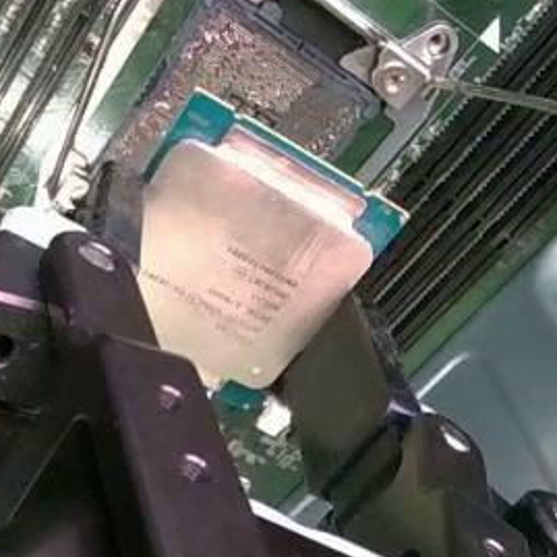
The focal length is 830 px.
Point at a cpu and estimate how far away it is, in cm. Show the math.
Location: (257, 261)
Edges: (146, 191), (332, 312)
Span in pixels = sqrt((332 - 146)^2 + (312 - 191)^2) = 222 px
Physical span: about 4.1 cm
Distance from the camera = focal length * physical span / span in pixels = 830 * 4.1 / 222 = 15.3 cm
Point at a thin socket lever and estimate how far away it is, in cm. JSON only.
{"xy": [545, 104], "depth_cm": 19.9}
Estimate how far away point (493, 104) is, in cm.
20.4
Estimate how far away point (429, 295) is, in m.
0.235
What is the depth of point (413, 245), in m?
0.224
